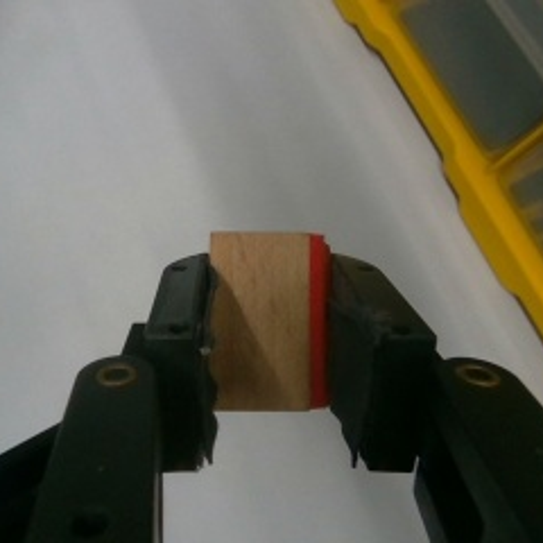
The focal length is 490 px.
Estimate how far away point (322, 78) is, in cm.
30.3
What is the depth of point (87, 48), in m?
0.303
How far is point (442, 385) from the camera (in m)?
0.069
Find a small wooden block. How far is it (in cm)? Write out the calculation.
Pixel: (261, 358)
Endpoints: (269, 234), (269, 410)
Size in the image = 410 - 234 = 176 px
Physical size: about 3.4 cm
Depth = focal length * physical size / size in the image = 490 * 3.4 / 176 = 9.5 cm
